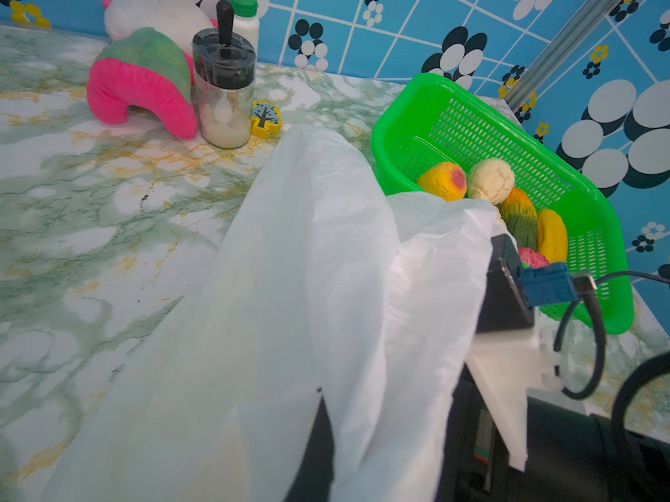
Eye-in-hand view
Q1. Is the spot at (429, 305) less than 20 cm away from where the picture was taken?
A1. Yep.

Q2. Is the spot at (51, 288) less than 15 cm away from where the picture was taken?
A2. Nope.

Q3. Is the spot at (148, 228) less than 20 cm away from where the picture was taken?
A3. Nope.

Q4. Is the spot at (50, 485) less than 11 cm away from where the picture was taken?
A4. Nope.

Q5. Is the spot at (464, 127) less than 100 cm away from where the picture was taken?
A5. Yep.

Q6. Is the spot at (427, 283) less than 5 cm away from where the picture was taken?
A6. Nope.

